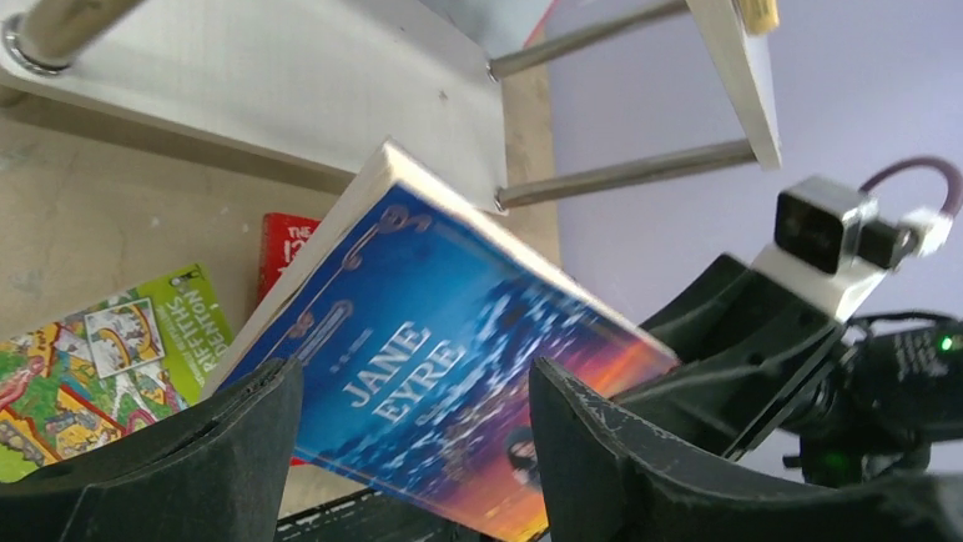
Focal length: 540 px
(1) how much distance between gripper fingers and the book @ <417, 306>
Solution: Distance from the claw tips to the book @ <417, 306> is estimated at 62mm.
